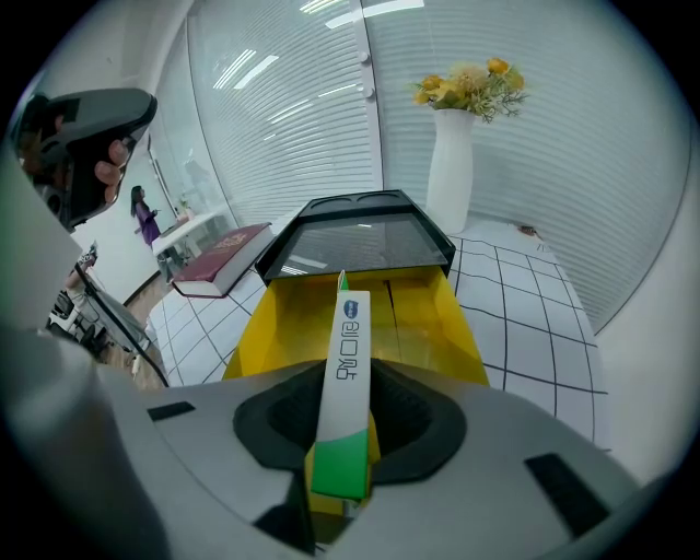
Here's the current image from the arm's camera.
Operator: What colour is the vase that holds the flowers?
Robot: The vase is white.
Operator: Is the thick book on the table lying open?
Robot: No, the book is closed.
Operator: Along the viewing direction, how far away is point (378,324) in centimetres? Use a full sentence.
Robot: Point (378,324) lies at roughly 17.3 centimetres from the camera.
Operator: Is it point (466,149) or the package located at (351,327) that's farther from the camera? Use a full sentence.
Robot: Of point (466,149) and the package located at (351,327), the one farther from the camera is point (466,149).
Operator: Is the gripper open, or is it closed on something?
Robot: The gripper is closed on a slim white and green package.
